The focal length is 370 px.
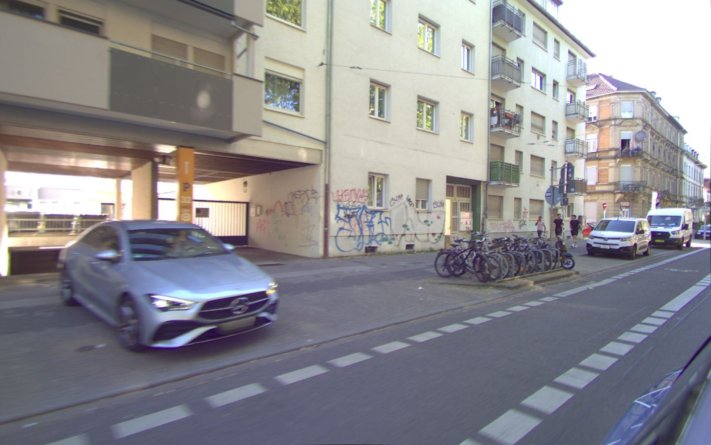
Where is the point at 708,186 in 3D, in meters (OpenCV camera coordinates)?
(75.66, -6.40, 77.62)

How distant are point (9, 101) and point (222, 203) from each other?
1209 cm

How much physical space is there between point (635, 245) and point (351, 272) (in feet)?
44.5

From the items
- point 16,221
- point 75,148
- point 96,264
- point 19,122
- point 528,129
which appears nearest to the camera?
point 96,264

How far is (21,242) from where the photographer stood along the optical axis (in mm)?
16138

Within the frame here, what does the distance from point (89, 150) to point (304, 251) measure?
721 centimetres

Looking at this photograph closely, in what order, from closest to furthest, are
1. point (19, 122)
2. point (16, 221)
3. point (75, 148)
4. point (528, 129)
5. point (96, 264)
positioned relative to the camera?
point (96, 264)
point (19, 122)
point (75, 148)
point (16, 221)
point (528, 129)

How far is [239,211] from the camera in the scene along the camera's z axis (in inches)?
698

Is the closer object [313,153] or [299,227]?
[313,153]

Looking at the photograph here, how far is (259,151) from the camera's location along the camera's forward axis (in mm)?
11254

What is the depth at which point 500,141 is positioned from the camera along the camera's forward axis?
2057 centimetres

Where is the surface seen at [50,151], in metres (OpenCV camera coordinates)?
(-8.94, -1.92, 10.95)

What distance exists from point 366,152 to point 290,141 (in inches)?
124

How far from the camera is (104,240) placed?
5.49 meters

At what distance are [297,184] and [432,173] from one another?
247 inches

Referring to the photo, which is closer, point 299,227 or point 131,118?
point 131,118

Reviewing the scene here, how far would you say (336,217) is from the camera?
1299 cm

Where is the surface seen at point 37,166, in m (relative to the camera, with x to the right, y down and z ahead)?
(-12.71, -2.01, 14.91)

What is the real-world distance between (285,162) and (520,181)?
1386cm

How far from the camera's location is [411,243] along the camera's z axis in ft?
52.6

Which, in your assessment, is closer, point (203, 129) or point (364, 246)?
point (203, 129)

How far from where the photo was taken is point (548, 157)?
80.9ft

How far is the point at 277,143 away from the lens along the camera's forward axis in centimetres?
1163
